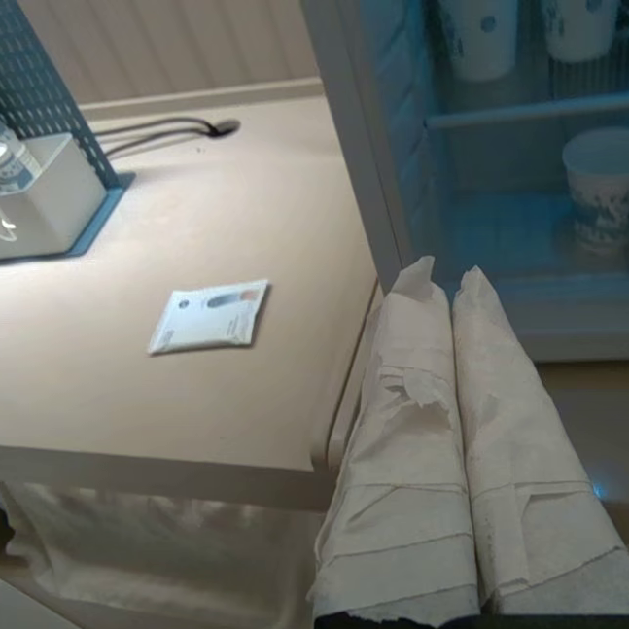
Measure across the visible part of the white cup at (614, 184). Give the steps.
Real size ≈ 10.3 cm
Edges: (605, 128), (625, 246)
Size in pixels = √((625 − 605)² + (246 − 128)²) = 120 px
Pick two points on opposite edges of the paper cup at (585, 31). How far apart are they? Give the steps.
Real size ≈ 5.4 cm
Edges: (544, 31), (614, 31)
Size in pixels = 614 − 544 = 70 px
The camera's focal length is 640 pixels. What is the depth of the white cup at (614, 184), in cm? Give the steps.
Distance from the camera = focal length × real size / size in pixels = 640 × 10.3 / 120 = 54.9 cm
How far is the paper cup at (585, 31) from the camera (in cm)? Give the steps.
Distance from the camera = focal length × real size / size in pixels = 640 × 5.4 / 70 = 49.4 cm
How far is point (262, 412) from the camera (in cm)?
61.1
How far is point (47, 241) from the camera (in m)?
0.86
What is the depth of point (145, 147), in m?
1.05
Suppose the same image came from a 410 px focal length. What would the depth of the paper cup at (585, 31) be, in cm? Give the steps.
Distance from the camera = focal length × real size / size in pixels = 410 × 5.4 / 70 = 31.6 cm
